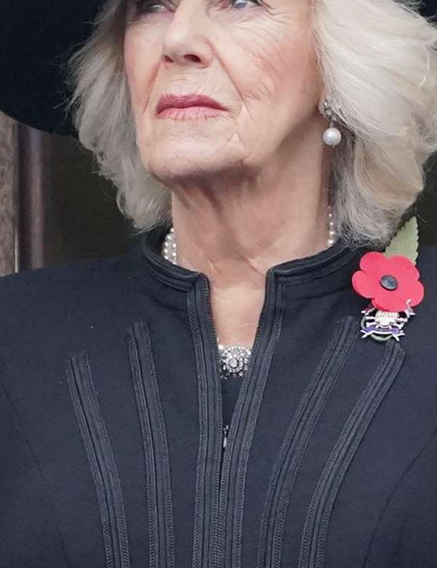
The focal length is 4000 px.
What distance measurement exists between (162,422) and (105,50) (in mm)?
840

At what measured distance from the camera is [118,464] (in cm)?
562

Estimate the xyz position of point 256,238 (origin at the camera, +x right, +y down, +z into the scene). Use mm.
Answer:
(56, -66, 5902)

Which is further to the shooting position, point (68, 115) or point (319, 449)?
point (68, 115)

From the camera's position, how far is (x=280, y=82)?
578cm

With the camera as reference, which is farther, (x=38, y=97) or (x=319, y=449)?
(x=38, y=97)

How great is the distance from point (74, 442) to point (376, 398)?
45cm

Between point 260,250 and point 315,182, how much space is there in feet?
0.56

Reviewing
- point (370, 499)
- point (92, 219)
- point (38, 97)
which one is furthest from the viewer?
point (92, 219)

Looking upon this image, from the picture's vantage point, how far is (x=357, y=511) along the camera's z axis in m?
5.36

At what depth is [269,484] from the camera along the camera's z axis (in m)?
5.45

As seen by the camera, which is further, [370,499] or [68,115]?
[68,115]

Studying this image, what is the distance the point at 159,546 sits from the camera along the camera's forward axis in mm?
5460

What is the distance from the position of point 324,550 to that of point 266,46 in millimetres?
815

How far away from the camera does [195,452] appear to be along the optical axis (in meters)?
5.58

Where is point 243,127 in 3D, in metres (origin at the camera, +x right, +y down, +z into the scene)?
(0.04, -0.22, 5.72)

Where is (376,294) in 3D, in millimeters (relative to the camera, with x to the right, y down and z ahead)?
(230, 15, 5821)

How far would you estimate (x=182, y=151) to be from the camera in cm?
569

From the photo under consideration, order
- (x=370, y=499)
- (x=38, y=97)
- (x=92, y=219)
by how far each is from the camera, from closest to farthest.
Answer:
1. (x=370, y=499)
2. (x=38, y=97)
3. (x=92, y=219)

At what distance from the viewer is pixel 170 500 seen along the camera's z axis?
551 cm

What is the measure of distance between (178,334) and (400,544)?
0.68 metres

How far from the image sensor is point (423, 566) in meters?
5.33

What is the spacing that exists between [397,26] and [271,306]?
1.55ft
